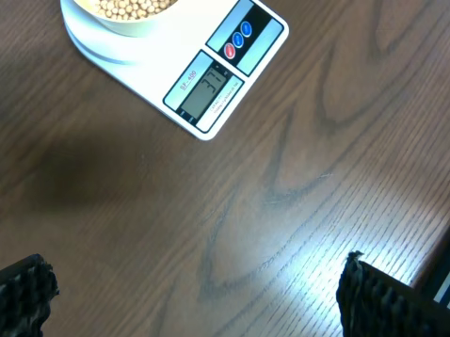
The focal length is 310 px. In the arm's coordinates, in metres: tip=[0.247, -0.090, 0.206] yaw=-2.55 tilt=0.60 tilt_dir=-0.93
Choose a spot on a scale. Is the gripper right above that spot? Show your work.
Scale: pixel (215, 80)
Going straight down, the gripper lands at: (204, 232)
Gap right in the picture ≈ 0.010 m
Gap up in the picture ≈ 0.151 m
Picture right, in the arm's axes = (cos(yaw), sin(yaw)) = (cos(-2.55), sin(-2.55)) = (-0.830, -0.558)
Picture up, in the arm's axes = (-sin(yaw), cos(yaw)) = (0.558, -0.830)
Move = gap right × picture right + gap up × picture up = 0.010 × (-0.830, -0.558) + 0.151 × (0.558, -0.830) = (0.076, -0.131) m
Target = tip + move = (0.247, -0.090) + (0.076, -0.131) = (0.323, -0.221) m
Distance to move = √(0.076² + (-0.131)²) = 0.151 m
Lined up (within 0.02 m)? 0.151 ≥ 0.02, so no
